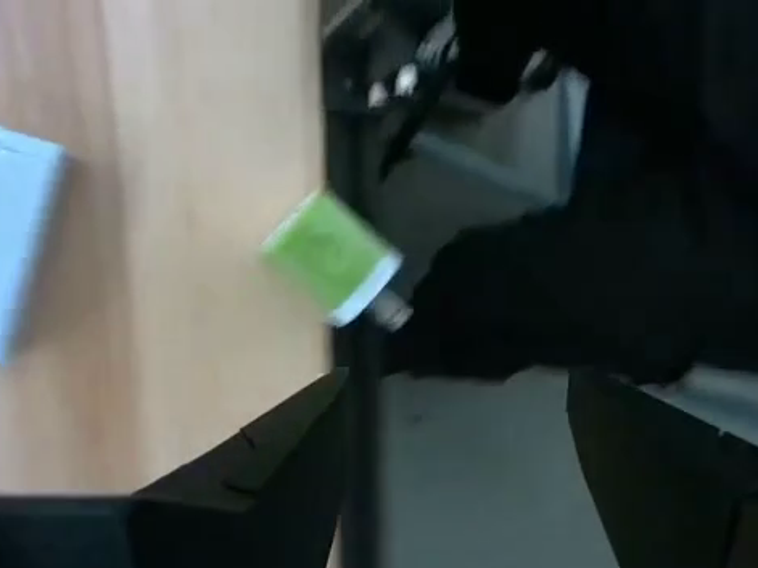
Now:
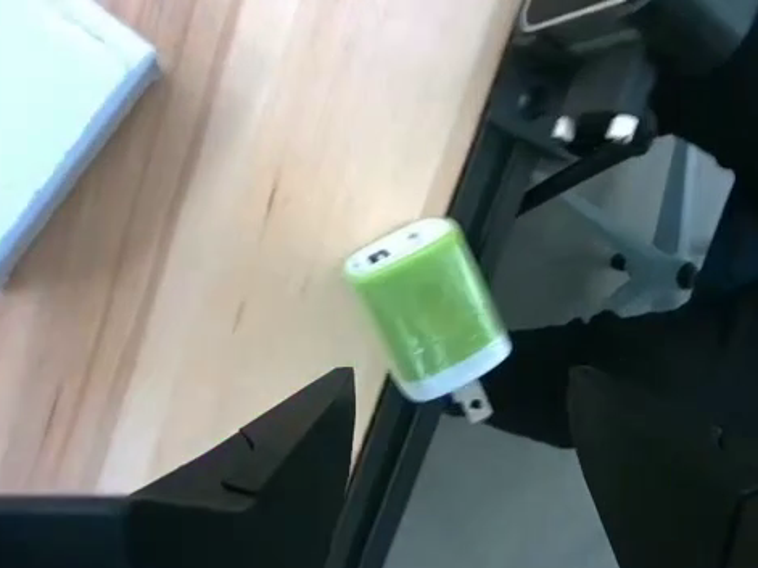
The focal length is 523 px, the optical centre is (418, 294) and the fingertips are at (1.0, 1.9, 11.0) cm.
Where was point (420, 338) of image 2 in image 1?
[329, 277]
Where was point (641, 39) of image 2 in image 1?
[389, 16]
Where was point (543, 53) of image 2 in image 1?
[344, 45]
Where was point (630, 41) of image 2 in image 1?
[386, 18]
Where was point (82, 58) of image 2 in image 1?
[4, 167]
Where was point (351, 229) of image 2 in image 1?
[256, 223]
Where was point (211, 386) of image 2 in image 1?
[200, 376]
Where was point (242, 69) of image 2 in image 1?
[132, 136]
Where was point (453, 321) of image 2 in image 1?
[348, 253]
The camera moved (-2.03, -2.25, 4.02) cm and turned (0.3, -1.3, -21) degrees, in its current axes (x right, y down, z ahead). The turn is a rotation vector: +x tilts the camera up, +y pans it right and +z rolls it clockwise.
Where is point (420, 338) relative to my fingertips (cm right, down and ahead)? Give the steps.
Match in image 1: (329, 277)
Lens distortion: small
With the camera's turn undone = (329, 277) rotated by (-0.3, 1.3, 21) degrees = (352, 251)
Parallax in y = 251 - 338 = -87 px
Pixels from centre = 251 - 294 = -43 px
Depth = (focal length * move down - pixels from centre * move ahead) / parallax = (523 * (-2.25) - (-43) * 4.02) / (-87) = (-1176.75 - (-172.86)) / (-87) = -1003.89 / (-87) = 11.5 cm
Right of the camera = (x - centre x) * depth / focal length = (420 - 418) * 11.5 / 523 = 0.0 cm
Down from the camera = (y - centre y) * depth / focal length = (338 - 294) * 11.5 / 523 = 1.0 cm
From the fingertips = (right, down, depth) - fingertips = (0.0, 1.0, 11.5) - (1.0, 1.9, 11.0) = (-1.0, -0.9, 0.5) cm
Between the fingers? maybe
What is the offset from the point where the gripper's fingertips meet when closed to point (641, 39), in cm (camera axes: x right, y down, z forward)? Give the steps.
Match in image 1: (389, 16)
Lens distortion: small
With the camera's turn undone = (389, 16) rotated by (-0.3, 1.3, 21) degrees = (502, 29)
Parallax in x = 502 - 641 = -139 px
Pixels from centre = 502 - 418 = 84 px
Depth = (focal length * move right - pixels from centre * move ahead) / parallax = (523 * (-2.03) - 84 * 4.02) / (-139) = (-1061.69 - 337.68) / (-139) = -1399.37 / (-139) = 10.1 cm
Right of the camera = (x - centre x) * depth / focal length = (641 - 418) * 10.1 / 523 = 4.3 cm
Down from the camera = (y - centre y) * depth / focal length = (39 - 294) * 10.1 / 523 = -4.9 cm
From the fingertips = (right, down, depth) - fingertips = (4.3, -4.9, 10.1) - (1.0, 1.9, 11.0) = (3.3, -6.8, -0.9) cm
Between the fingers? no
